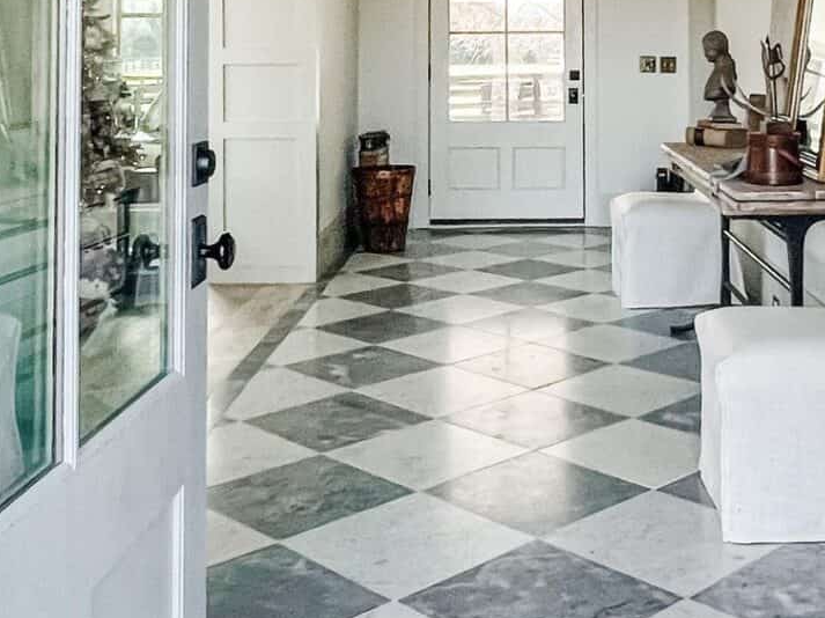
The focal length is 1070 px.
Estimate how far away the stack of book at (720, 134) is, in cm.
490.0
